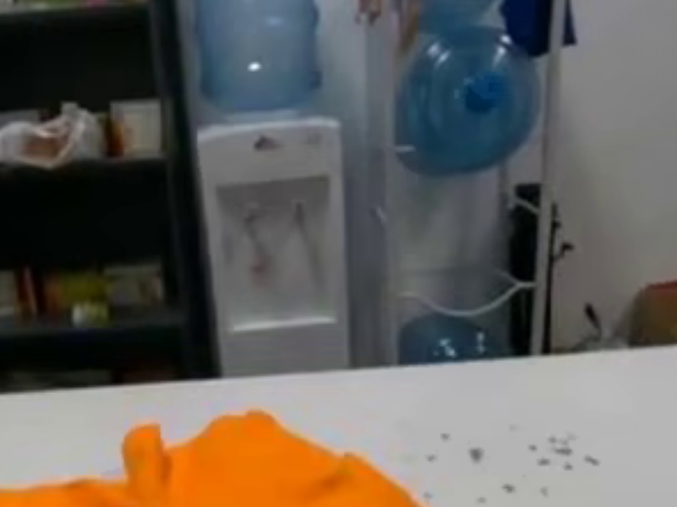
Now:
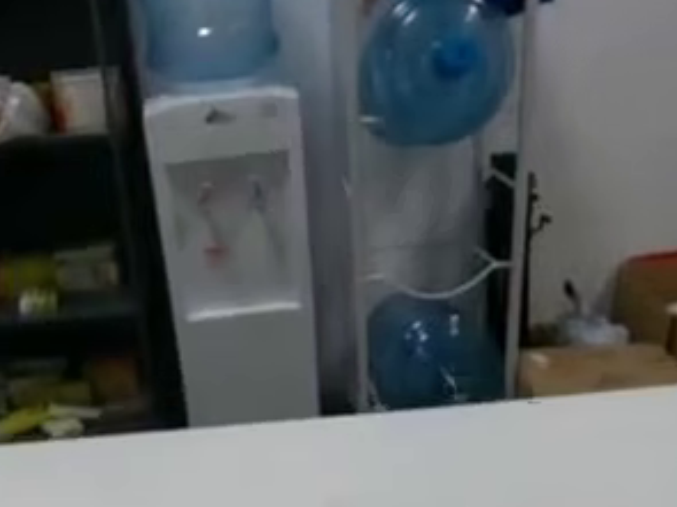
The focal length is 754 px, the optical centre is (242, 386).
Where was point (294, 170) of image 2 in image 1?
[334, 195]
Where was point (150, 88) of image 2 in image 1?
[201, 118]
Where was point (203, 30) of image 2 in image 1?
[253, 65]
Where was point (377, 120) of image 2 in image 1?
[411, 149]
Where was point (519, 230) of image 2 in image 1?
[543, 255]
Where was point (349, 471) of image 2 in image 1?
[411, 402]
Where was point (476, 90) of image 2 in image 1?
[504, 122]
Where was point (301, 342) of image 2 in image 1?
[336, 355]
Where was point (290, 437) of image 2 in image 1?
[358, 380]
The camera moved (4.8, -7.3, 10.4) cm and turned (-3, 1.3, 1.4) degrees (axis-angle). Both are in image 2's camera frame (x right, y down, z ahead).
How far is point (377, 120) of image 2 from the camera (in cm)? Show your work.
Match in image 1: (411, 149)
Lens distortion: small
Without the rotation = (411, 149) rotated by (3, -1.3, -1.4) degrees = (390, 102)
Parallax in y = 102 - 120 = -18 px
Pixels from centre = 102 - 386 = -284 px
Depth = (focal length * move down - pixels from centre * move ahead) / parallax = (754 * (-7.3) - (-284) * 10.4) / (-18) = (-5504.2 - (-2953.6)) / (-18) = -2550.6 / (-18) = 141.7 cm
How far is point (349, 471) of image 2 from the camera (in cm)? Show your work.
Match in image 1: (411, 402)
Lens distortion: small
Without the rotation = (411, 402) rotated by (3, -1.3, -1.4) degrees = (393, 359)
Parallax in y = 359 - 471 = -112 px
Pixels from centre = 359 - 386 = -27 px
Depth = (focal length * move down - pixels from centre * move ahead) / parallax = (754 * (-7.3) - (-27) * 10.4) / (-112) = (-5504.2 - (-280.8)) / (-112) = -5223.4 / (-112) = 46.6 cm
